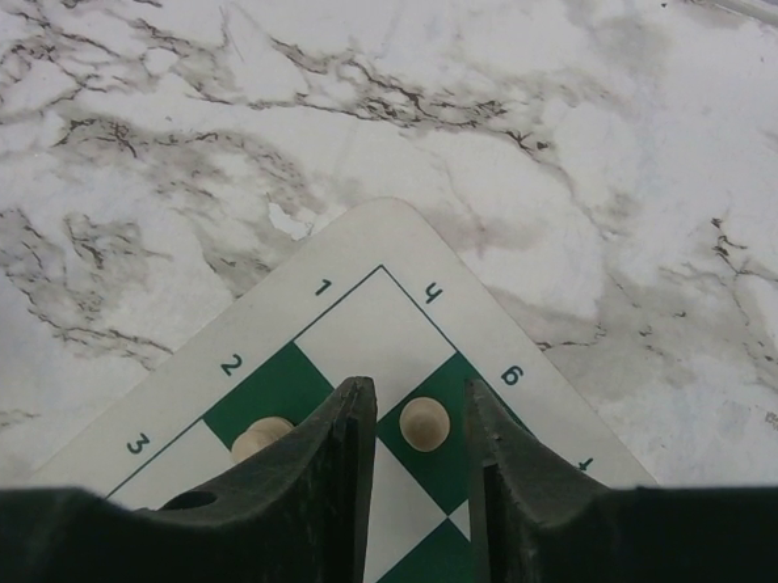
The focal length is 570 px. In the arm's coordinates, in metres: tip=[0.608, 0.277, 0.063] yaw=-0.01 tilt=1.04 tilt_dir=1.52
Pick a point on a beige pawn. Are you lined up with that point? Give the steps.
Beige pawn: at (424, 419)
Spot straight below the gripper: (414, 394)
Error right in the image ≈ 0.003 m
Error up in the image ≈ -0.008 m
Image right, in the arm's axes = (cos(yaw), sin(yaw)) = (cos(-0.01), sin(-0.01)) = (1.000, -0.010)
Image up, in the arm's axes = (-sin(yaw), cos(yaw)) = (0.010, 1.000)
Move = error right · image right + error up · image up = 0.003 · (1.000, -0.010) + (-0.008) · (0.010, 1.000) = (0.003, -0.008) m
New position = tip + move = (0.608, 0.277) + (0.003, -0.008) = (0.611, 0.269) m
Distance to move = √(0.003² + (-0.008)²) = 0.009 m
Lined up (within 0.02 m)? 0.009 < 0.02, so yes
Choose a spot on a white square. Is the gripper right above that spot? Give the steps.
White square: at (374, 339)
Spot straight below the gripper: (414, 394)
Error right in the image ≈ -0.012 m
Error up in the image ≈ 0.017 m
Image right, in the arm's axes = (cos(yaw), sin(yaw)) = (cos(-0.01), sin(-0.01)) = (1.000, -0.010)
Image up, in the arm's axes = (-sin(yaw), cos(yaw)) = (0.010, 1.000)
Move = error right · image right + error up · image up = -0.012 · (1.000, -0.010) + 0.017 · (0.010, 1.000) = (-0.012, 0.017) m
New position = tip + move = (0.608, 0.277) + (-0.012, 0.017) = (0.596, 0.294) m
Distance to move = √((-0.012)² + 0.017²) = 0.021 m
Lined up (within 0.02 m)? 0.021 ≥ 0.02, so no
